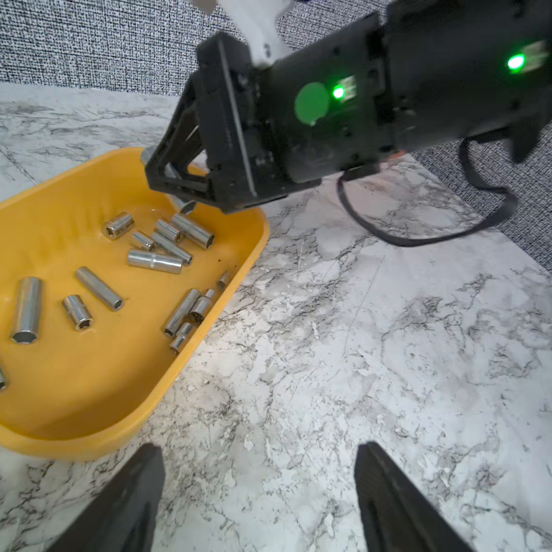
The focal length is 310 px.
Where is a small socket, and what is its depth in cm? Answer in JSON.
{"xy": [77, 311], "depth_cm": 22.5}
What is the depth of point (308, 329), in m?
0.29
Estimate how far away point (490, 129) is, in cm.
12.3
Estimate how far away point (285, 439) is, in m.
0.23
